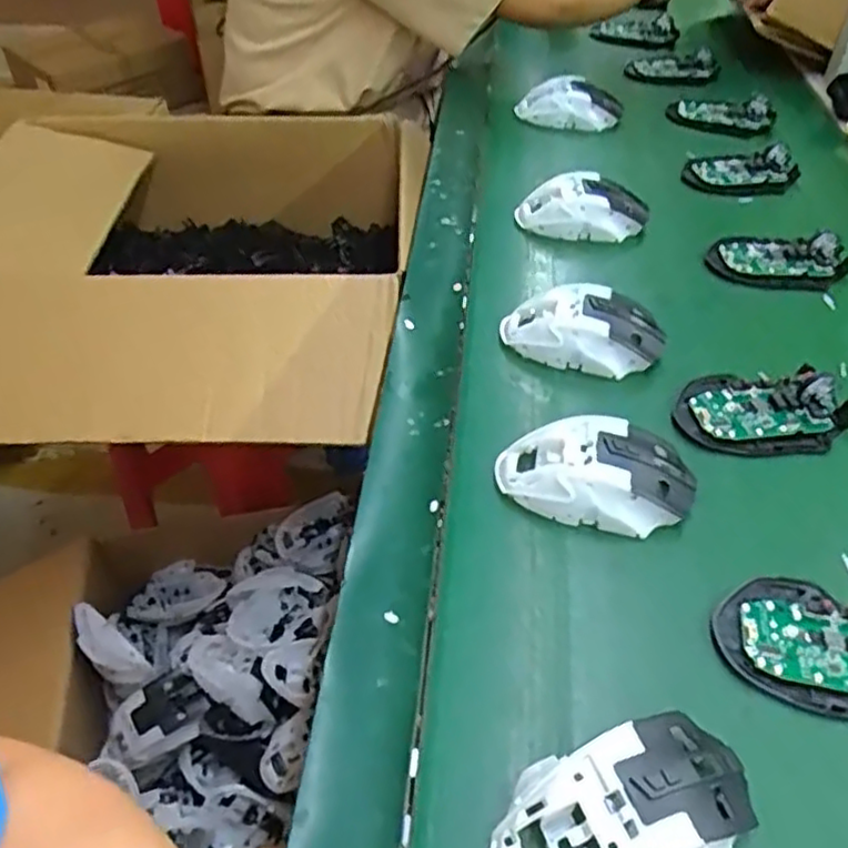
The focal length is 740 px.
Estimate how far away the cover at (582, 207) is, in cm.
67.7
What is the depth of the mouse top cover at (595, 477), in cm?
45.5
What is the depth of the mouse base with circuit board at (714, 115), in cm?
85.1
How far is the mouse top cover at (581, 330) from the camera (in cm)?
55.2
